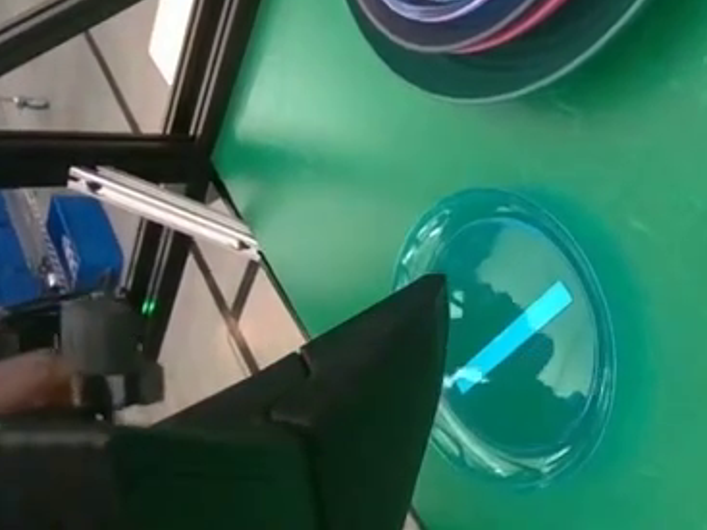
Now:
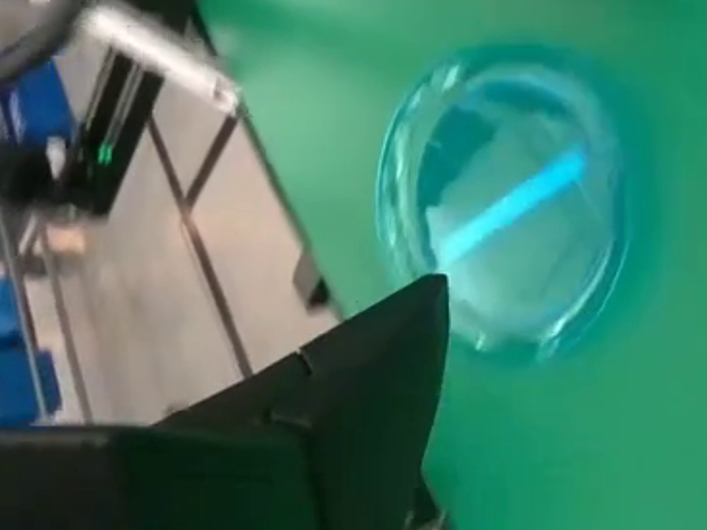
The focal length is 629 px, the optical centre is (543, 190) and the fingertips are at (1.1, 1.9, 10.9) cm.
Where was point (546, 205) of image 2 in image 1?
[540, 336]
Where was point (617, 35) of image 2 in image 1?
[581, 171]
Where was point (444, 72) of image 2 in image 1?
[439, 212]
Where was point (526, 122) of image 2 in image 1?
[515, 259]
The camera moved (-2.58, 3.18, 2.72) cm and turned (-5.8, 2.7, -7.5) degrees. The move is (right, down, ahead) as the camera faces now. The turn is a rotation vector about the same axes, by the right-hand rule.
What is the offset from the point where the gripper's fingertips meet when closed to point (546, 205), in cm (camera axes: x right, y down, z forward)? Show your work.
Match in image 1: (540, 336)
Lens distortion: small
With the camera's turn undone = (540, 336) rotated by (5.8, -2.7, 7.5) degrees = (496, 267)
Disparity in y = 267 - 205 = 62 px
Pixels from centre = 267 - 190 = 77 px
Depth = (focal length * move down - pixels from centre * move ahead) / disparity = (629 * 3.18 - 77 * 2.72) / 62 = (2000.22 - 209.44) / 62 = 1790.78 / 62 = 28.9 cm
Right of the camera = (x - centre x) * depth / focal length = (546 - 543) * 28.9 / 629 = 0.1 cm
Down from the camera = (y - centre y) * depth / focal length = (205 - 190) * 28.9 / 629 = 0.7 cm
Offset = (right, down, depth) - fingertips = (0.1, 0.7, 28.9) - (1.1, 1.9, 10.9) = (-1.0, -1.2, 18.0) cm
Between the fingers? no
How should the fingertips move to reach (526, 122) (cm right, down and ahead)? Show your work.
Match in image 1: (515, 259)
Lens distortion: small
With the camera's turn undone = (515, 259) rotated by (5.8, -2.7, 7.5) degrees = (481, 189)
Disparity in y = 189 - 122 = 67 px
Pixels from centre = 189 - 190 = -1 px
Depth = (focal length * move down - pixels from centre * move ahead) / disparity = (629 * 3.18 - (-1) * 2.72) / 67 = (2000.22 - (-2.72)) / 67 = 2002.94 / 67 = 29.9 cm
Right of the camera = (x - centre x) * depth / focal length = (526 - 543) * 29.9 / 629 = -0.8 cm
Down from the camera = (y - centre y) * depth / focal length = (122 - 190) * 29.9 / 629 = -3.2 cm
Offset = (right, down, depth) - fingertips = (-0.8, -3.2, 29.9) - (1.1, 1.9, 10.9) = (-1.9, -5.1, 19.0) cm
Between the fingers? no
